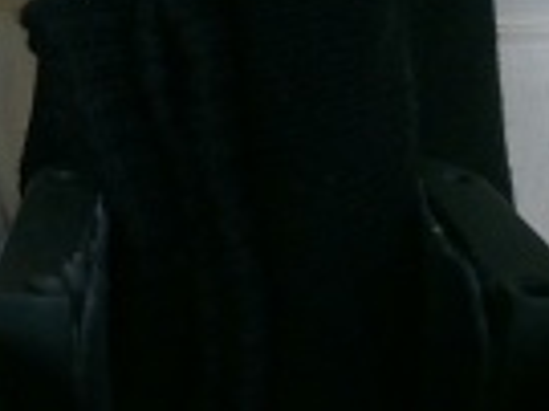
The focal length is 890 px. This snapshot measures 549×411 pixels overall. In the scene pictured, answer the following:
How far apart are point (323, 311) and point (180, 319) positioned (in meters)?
0.015

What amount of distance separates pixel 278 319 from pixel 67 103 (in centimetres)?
3.2

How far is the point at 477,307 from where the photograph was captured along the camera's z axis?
0.080 m

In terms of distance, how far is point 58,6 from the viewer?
0.292ft

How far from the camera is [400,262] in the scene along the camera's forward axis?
0.093 meters

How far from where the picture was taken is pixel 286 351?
0.091 m

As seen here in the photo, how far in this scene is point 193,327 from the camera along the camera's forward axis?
9.3 cm

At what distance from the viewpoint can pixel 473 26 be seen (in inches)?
4.75

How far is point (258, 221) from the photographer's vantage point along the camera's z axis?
0.091 meters

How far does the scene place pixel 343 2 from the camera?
0.290ft

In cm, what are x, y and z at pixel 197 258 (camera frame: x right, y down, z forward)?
(-0.8, 0.5, 9.2)

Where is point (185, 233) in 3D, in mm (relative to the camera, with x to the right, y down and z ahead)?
(-10, 3, 93)

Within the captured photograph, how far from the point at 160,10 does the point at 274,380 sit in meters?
0.040

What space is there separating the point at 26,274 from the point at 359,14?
0.136 ft

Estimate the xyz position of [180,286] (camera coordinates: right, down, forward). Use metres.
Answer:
(-0.010, 0.009, 0.094)

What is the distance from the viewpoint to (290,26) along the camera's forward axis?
0.286 ft
